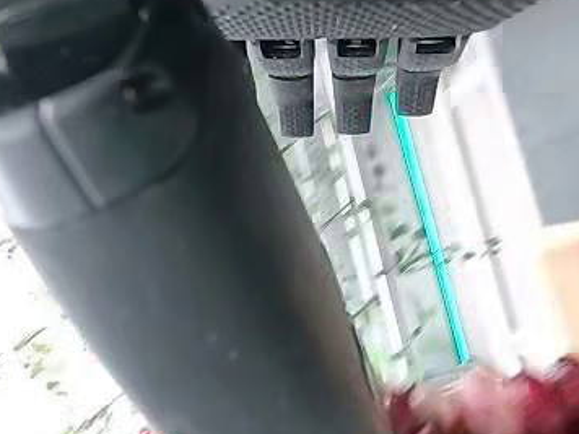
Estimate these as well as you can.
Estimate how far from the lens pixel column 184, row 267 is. ~2.5 inches
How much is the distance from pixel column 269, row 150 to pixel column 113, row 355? ~1.4 inches
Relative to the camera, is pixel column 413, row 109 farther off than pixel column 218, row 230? yes
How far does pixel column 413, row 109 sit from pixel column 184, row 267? ~5.0 inches
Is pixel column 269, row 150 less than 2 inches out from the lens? no
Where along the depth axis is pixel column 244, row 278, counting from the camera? ~2.6 inches
